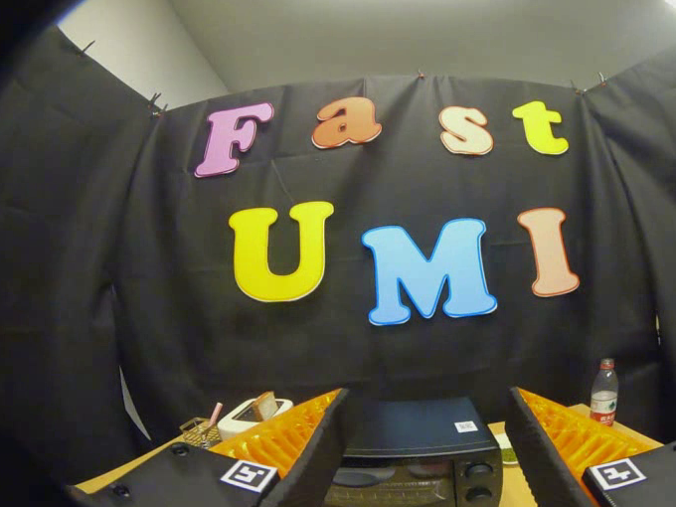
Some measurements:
Can you tell how far the white holder at 250,412 is from the camera, in cm?
59.6 cm.
Tell me the distance from the viewpoint to the surface at 572,434. Use cm.
7.2 cm.
I'd like to know which is nearer the camera: the black toaster oven at 415,458 or the surface at 536,479.
The surface at 536,479.
distance from camera to the small wicker basket at 197,431, in cm?
62.1 cm.
farther from camera: the surface at 175,283 or the surface at 618,347?
The surface at 175,283.
